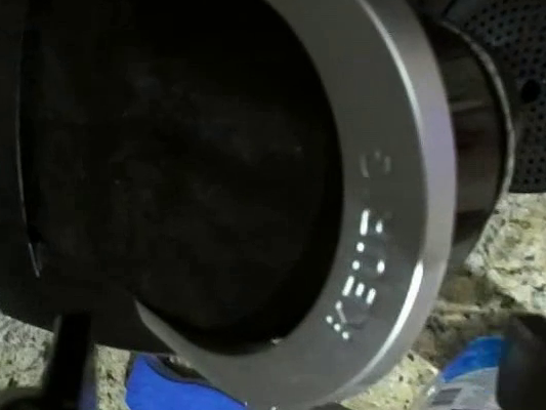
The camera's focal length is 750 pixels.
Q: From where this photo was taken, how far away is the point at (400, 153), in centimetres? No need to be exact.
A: Close to 20 centimetres.
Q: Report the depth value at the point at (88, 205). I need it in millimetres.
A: Estimated at 265 millimetres.
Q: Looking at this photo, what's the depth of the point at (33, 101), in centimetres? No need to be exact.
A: Close to 27 centimetres.
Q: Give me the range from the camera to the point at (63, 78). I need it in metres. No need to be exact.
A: Depth: 0.26 metres.
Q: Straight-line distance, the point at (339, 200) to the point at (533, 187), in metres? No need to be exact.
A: Best guess: 0.29 metres.
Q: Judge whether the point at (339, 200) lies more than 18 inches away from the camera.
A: No.
